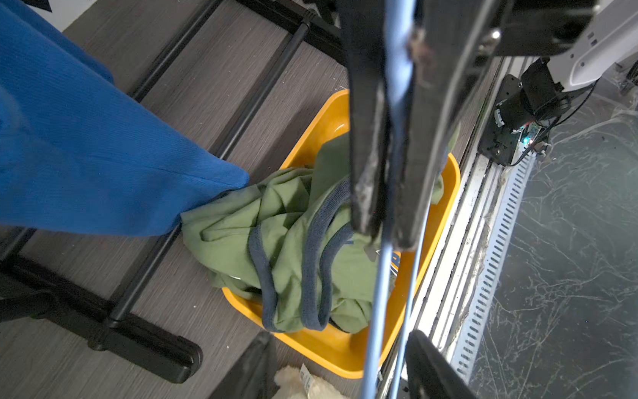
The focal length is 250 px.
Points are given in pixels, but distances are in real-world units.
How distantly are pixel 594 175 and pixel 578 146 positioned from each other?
0.213ft

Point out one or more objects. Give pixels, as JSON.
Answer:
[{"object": "light-blue hanger", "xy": [380, 298]}]

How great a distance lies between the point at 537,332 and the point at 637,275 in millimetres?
269

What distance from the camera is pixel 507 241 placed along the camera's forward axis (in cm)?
44.9

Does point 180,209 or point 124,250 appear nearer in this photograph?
point 180,209

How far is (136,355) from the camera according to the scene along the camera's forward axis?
32.6cm

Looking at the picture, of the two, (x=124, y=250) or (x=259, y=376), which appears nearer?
(x=259, y=376)

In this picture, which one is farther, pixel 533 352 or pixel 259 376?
pixel 533 352

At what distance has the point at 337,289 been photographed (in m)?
0.32

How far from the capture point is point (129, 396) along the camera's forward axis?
1.142 ft

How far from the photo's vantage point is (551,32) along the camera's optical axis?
0.08 metres

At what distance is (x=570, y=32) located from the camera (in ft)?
0.26

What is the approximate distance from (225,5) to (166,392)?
0.60m

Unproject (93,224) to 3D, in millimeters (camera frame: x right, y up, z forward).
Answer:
(-148, -16, 179)

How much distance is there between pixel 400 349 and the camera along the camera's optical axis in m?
0.32

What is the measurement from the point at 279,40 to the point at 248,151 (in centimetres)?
21.6

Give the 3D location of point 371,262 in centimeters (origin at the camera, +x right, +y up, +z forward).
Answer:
(7.3, -8.0, 34.2)

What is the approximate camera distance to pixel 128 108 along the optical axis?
0.531 feet
